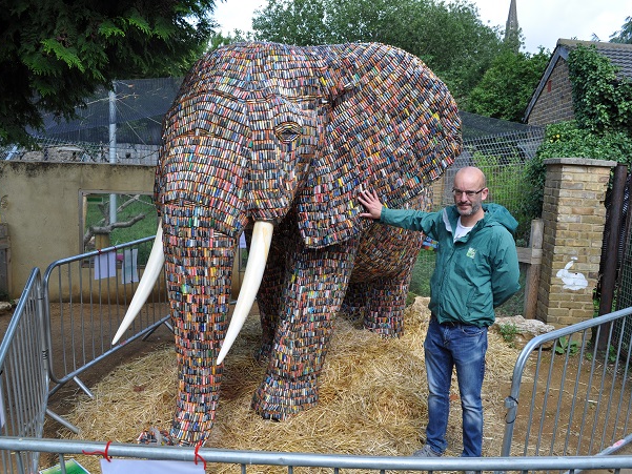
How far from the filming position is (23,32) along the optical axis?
3.08 metres

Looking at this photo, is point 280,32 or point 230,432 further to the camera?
point 280,32

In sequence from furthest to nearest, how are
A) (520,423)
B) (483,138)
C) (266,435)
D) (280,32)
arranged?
(280,32) → (483,138) → (520,423) → (266,435)

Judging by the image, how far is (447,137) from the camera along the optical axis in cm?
364

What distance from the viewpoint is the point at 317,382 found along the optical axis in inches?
146

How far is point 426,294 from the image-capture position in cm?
799

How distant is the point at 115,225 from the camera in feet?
26.5

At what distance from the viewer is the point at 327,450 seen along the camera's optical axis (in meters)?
3.34

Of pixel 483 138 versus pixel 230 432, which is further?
pixel 483 138

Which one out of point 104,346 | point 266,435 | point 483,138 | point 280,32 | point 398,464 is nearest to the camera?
point 398,464

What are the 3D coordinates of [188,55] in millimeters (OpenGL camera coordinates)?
(-956, 1368, -4098)

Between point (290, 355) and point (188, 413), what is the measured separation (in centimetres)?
74

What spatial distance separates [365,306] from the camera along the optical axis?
5.37 meters

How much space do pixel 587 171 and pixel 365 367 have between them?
3.51 m

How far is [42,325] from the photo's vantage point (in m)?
3.82

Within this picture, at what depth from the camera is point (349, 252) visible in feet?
11.6

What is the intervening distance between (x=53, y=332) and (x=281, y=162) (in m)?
4.86

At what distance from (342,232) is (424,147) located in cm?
86

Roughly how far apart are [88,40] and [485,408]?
3.91 m

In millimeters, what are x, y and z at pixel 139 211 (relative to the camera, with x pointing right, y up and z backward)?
(-2640, 378, -8156)

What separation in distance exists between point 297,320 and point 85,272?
5235 mm

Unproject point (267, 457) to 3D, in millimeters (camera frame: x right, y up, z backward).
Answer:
(-145, -664, -1637)

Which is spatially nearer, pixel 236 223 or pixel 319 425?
pixel 236 223
